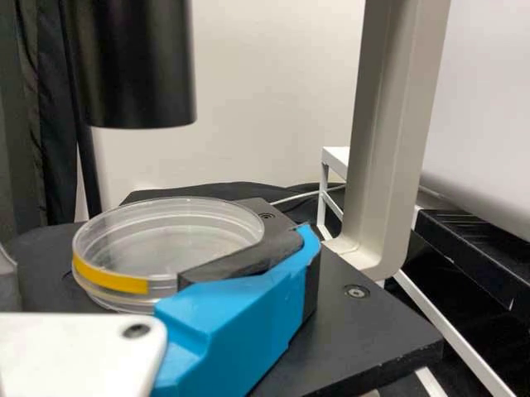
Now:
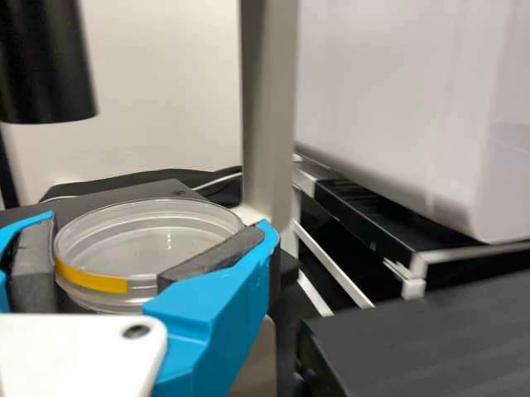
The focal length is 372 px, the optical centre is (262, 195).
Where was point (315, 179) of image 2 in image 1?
[419, 207]
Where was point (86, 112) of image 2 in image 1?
[183, 118]
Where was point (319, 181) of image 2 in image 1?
[425, 210]
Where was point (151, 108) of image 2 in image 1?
[232, 119]
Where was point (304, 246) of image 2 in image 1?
[395, 283]
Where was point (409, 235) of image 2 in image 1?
out of view
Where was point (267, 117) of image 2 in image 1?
[389, 133]
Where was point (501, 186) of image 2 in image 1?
out of view
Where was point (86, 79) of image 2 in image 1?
[185, 79]
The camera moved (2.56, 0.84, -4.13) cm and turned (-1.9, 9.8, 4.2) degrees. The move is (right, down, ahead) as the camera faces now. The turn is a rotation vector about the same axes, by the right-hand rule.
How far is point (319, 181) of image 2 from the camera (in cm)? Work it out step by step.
Match in image 1: (425, 210)
Lens distortion: small
Without the rotation = (425, 210) rotated by (1.9, -9.8, -4.2) degrees = (354, 188)
Disparity in x = 354 - 319 = 35 px
Pixels from centre = 354 - 262 = 92 px
Depth = (focal length * move right - pixels from centre * move ahead) / disparity = (372 * 2.56 - 92 * (-4.13)) / 35 = (952.32 - (-379.96)) / 35 = 1332.28 / 35 = 38.1 cm
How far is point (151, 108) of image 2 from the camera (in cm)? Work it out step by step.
Match in image 1: (232, 119)
Lens distortion: small
Without the rotation = (232, 119) rotated by (1.9, -9.8, -4.2) degrees = (160, 108)
Disparity in x = 160 - 151 = 9 px, too small to triangulate
Depth ≈ 73.6 cm
